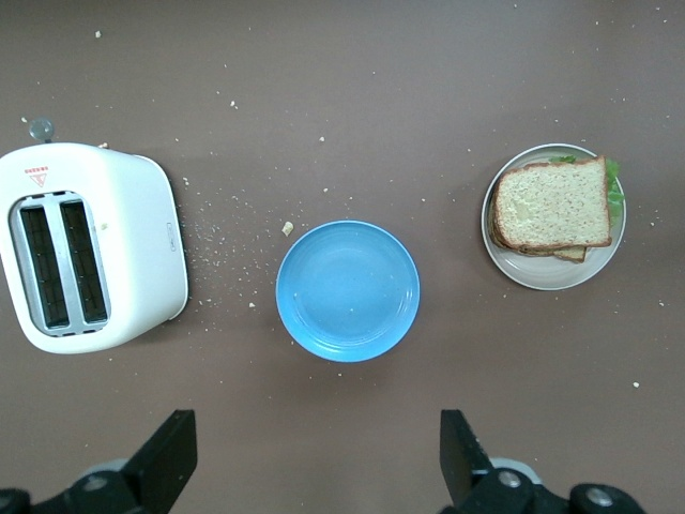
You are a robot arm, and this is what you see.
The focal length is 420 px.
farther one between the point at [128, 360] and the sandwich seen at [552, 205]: the point at [128, 360]
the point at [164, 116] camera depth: 56.5 centimeters
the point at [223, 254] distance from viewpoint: 58.8 centimeters
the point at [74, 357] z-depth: 60.6 centimeters
